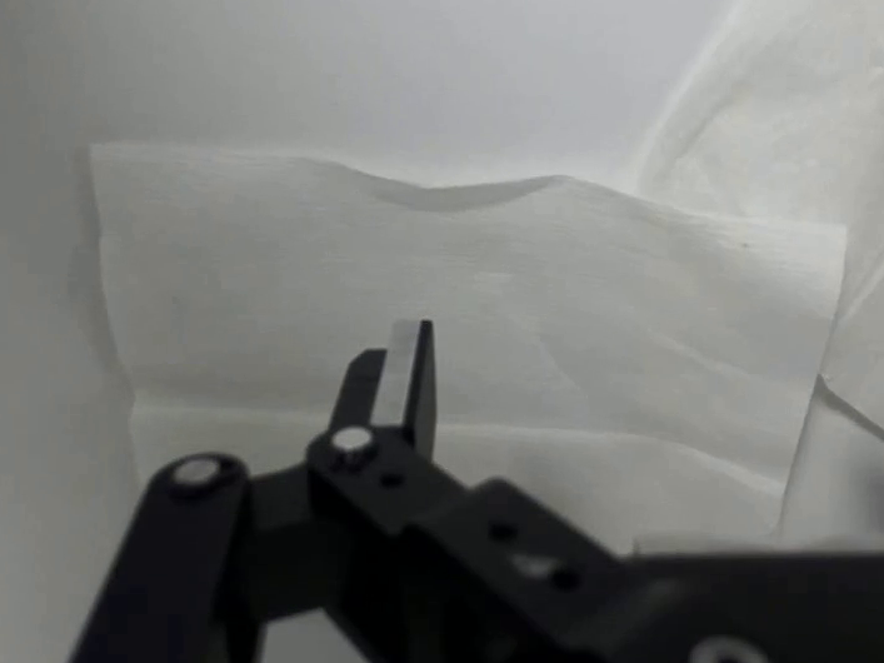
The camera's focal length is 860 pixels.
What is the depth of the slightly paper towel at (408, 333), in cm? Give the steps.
True size ≈ 20.4 cm
Opposite edges: (104, 286), (808, 395)
Apparent size = √((808 - 104)² + (395 - 286)²) = 712 px
Depth = focal length × true size / apparent size = 860 × 20.4 / 712 = 24.6 cm
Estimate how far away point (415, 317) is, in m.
0.24
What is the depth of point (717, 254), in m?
0.23
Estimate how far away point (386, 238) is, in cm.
23.5
